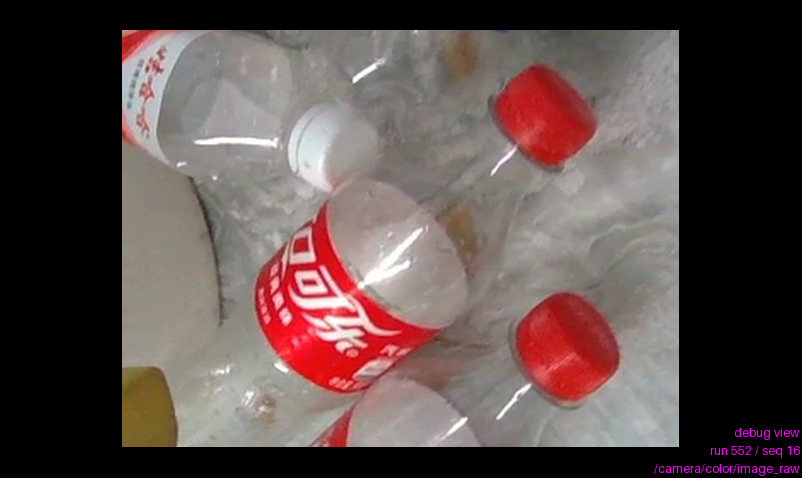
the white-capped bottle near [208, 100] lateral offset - 102 mm to the left
